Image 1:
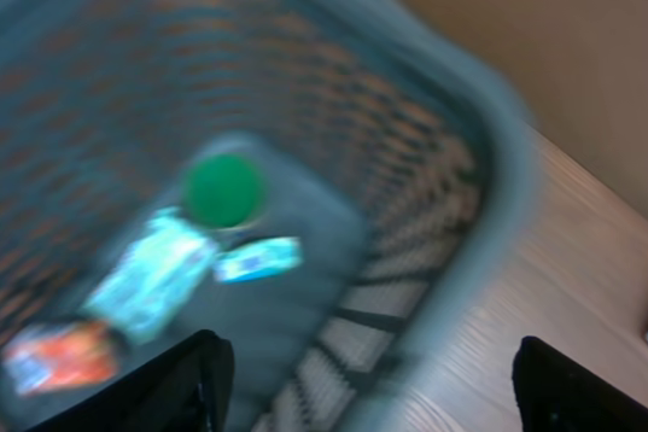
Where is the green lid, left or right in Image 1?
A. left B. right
A
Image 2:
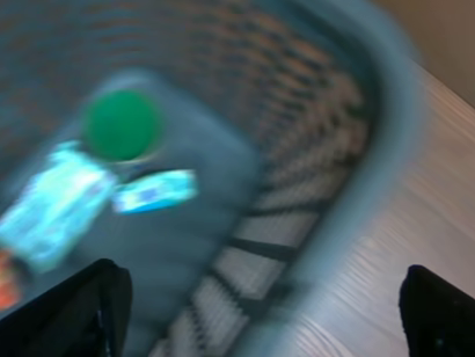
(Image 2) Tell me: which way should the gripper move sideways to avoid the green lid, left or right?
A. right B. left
A
